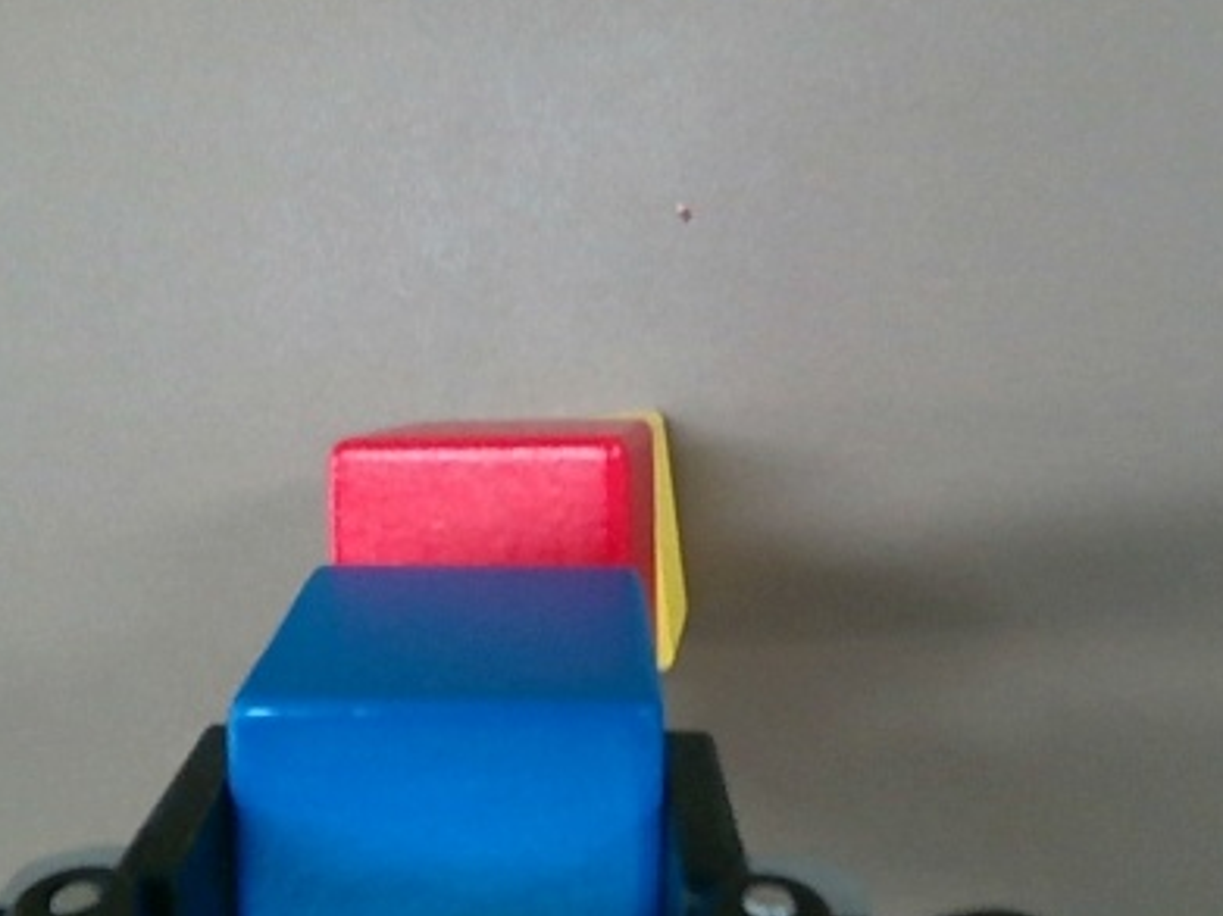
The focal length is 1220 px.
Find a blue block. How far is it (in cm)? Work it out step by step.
Position in the image: (445, 726)
Edges: (239, 830), (658, 830)
Span in pixels = 658 - 239 = 419 px
Actual span ~ 4.7 cm
Distance from the camera = focal length * actual span / span in pixels = 1220 * 4.7 / 419 = 13.7 cm
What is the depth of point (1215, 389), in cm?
26.5
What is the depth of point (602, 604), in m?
0.167
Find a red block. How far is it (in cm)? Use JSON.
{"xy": [464, 492], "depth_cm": 18.7}
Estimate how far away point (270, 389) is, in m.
0.301
